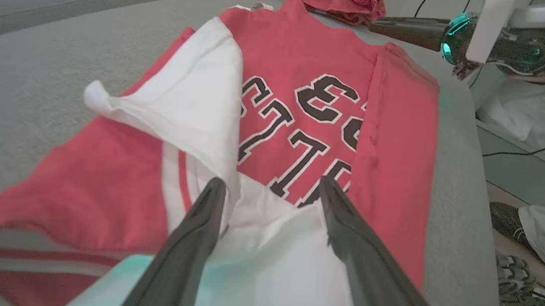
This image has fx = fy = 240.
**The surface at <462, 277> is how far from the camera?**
15 centimeters

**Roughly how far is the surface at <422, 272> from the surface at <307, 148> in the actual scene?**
9 centimeters

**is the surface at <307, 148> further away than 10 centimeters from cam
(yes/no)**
yes

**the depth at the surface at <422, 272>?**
12 centimeters

